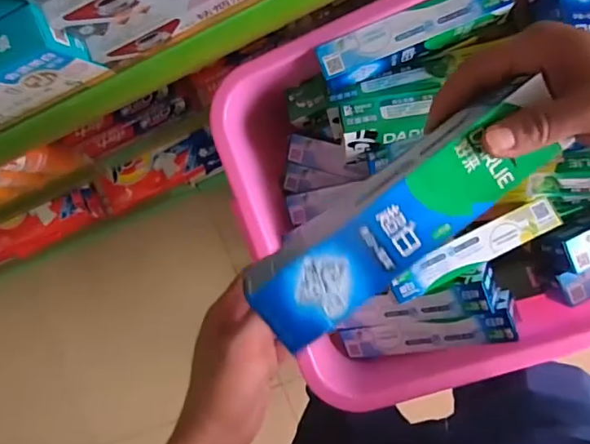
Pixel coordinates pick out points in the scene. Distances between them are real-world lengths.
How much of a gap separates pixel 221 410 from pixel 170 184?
0.888 meters

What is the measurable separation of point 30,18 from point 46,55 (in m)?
0.032

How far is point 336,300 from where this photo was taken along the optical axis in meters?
0.275

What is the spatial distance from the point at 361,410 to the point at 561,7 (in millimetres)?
452

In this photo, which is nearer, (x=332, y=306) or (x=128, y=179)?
(x=332, y=306)

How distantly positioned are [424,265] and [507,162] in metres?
0.239

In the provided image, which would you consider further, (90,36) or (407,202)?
(90,36)

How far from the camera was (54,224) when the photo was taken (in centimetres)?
119.7

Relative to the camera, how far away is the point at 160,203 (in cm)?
129.2

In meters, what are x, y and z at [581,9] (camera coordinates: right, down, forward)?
(0.280, -0.207, 0.463)

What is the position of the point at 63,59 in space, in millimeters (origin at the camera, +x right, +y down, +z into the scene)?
(-204, -143, 427)

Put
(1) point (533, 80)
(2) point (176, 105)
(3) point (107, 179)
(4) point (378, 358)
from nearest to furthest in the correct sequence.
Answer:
1. (1) point (533, 80)
2. (4) point (378, 358)
3. (2) point (176, 105)
4. (3) point (107, 179)

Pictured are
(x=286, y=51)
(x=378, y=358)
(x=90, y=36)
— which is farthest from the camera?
(x=378, y=358)

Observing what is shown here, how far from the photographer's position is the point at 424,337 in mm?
559

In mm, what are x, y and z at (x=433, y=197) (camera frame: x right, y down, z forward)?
(76, -13, 267)

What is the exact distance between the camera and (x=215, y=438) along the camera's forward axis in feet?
1.073

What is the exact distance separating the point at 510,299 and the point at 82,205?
96.0cm

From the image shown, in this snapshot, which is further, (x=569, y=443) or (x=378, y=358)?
(x=378, y=358)

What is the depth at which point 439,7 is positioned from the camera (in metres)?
0.489

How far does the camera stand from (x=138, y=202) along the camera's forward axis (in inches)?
48.56

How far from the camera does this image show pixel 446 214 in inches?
10.70

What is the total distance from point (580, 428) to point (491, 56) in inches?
12.92

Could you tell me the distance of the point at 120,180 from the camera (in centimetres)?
116.0
